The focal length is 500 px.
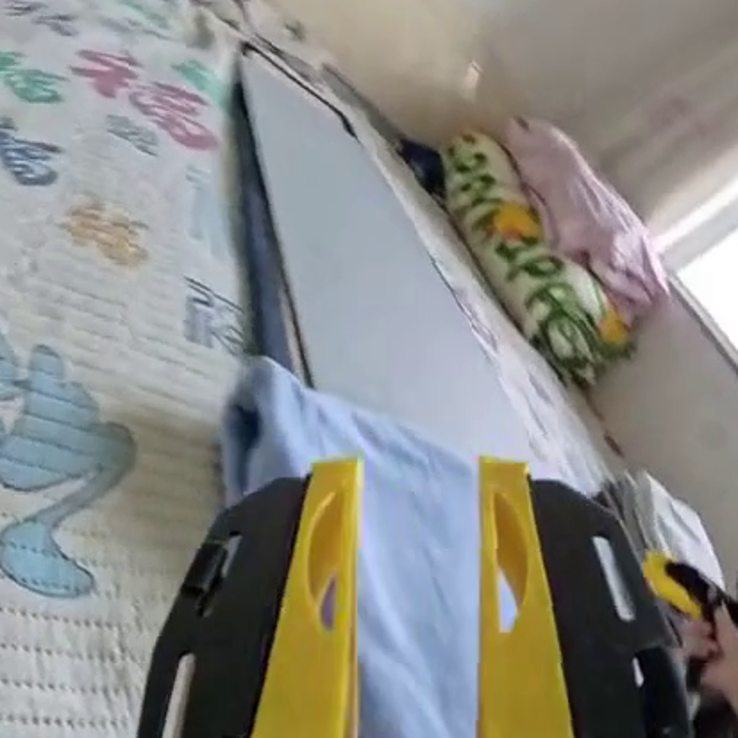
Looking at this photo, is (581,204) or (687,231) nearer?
(581,204)

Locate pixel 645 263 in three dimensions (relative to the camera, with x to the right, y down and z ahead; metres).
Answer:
(1.259, -0.525, 2.089)

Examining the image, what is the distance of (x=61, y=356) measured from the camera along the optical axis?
13.10 inches

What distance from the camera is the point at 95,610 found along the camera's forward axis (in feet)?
0.780

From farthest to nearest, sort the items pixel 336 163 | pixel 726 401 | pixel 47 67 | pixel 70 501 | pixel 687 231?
pixel 687 231 → pixel 726 401 → pixel 336 163 → pixel 47 67 → pixel 70 501

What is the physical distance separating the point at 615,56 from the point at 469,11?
3.533 ft

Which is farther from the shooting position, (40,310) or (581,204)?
(581,204)

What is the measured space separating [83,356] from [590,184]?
2.302 m

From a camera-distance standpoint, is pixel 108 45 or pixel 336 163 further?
pixel 336 163

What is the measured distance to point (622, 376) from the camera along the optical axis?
2.366 metres

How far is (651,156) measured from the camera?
2.575 meters

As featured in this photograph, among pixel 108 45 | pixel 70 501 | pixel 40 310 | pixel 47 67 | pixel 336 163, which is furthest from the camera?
pixel 336 163

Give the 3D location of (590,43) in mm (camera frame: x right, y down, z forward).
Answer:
(1323, -2121, 2662)

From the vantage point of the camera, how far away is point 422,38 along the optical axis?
98.27 inches

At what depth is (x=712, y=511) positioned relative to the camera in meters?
1.822

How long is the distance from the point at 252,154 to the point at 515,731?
959 millimetres

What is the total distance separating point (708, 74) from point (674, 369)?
2.022 meters

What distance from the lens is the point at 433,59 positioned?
259.9cm

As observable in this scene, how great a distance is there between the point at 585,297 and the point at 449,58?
65.87 inches

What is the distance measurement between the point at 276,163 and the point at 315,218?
15.9 cm

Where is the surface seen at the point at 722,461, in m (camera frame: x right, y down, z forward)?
(1.591, 0.371, 1.876)

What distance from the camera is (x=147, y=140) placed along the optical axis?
0.632 meters

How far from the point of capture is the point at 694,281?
265.4 cm
